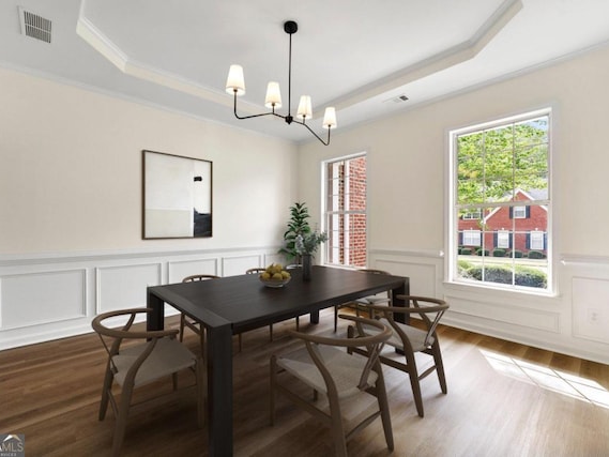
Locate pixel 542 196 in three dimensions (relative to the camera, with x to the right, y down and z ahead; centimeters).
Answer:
(245, -33, 315)

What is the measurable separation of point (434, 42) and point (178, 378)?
3784mm

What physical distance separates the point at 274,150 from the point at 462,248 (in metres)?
3.39

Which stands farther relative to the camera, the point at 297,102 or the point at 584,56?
the point at 297,102

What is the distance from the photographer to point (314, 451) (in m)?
1.65

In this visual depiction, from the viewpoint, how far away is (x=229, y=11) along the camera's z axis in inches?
95.6

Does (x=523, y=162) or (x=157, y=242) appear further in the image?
(x=157, y=242)

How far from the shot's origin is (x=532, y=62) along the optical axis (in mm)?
3031

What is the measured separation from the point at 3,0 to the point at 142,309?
2.43 metres

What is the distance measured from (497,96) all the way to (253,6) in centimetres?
276

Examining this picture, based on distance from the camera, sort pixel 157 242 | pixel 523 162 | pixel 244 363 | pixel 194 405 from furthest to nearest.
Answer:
pixel 157 242 → pixel 523 162 → pixel 244 363 → pixel 194 405

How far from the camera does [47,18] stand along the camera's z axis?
7.57 ft

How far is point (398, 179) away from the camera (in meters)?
4.23

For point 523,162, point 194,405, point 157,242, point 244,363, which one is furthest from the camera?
point 157,242

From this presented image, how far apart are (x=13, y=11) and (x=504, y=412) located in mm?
4552

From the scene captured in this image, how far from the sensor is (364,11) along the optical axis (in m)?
2.44

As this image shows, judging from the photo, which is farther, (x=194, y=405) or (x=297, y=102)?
(x=297, y=102)

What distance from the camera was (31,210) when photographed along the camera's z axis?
3046 millimetres

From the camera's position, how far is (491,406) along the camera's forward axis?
2.09 m

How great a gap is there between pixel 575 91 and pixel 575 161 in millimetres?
657

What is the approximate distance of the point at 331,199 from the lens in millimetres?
5355

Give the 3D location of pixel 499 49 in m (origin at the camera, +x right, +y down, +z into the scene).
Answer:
(1.78, -1.64, 2.79)

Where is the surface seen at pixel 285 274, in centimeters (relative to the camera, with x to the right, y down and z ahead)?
(-16, 37, 240)
